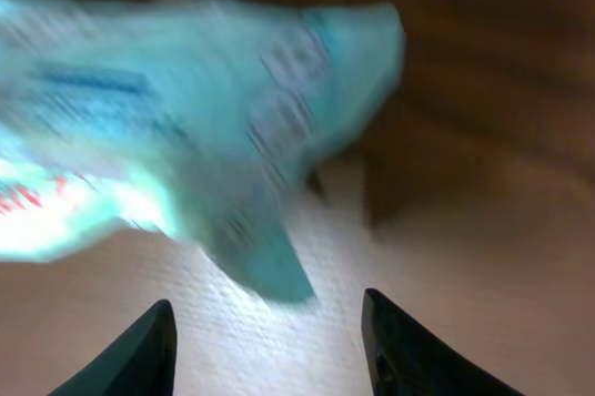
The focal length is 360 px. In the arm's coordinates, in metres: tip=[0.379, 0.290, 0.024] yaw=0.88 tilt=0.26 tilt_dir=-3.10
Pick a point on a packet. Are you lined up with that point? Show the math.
Packet: pixel (187, 100)
Where the gripper would land: (275, 272)
Offset right in the image ≈ -0.017 m
Offset up in the image ≈ 0.057 m
Image right, in the arm's axes = (cos(yaw), sin(yaw)) = (cos(0.88), sin(0.88)) = (0.637, 0.771)
Image up, in the arm's axes = (-sin(yaw), cos(yaw)) = (-0.771, 0.637)
Move = offset right * image right + offset up * image up = -0.017 * (0.637, 0.771) + 0.057 * (-0.771, 0.637) = (-0.055, 0.023) m
New position = tip + move = (0.379, 0.290) + (-0.055, 0.023) = (0.324, 0.313) m
Length of the move = sqrt((-0.055)^2 + 0.023^2) = 0.060 m
Lined up (within 0.02 m)? 0.060 >= 0.02, so no
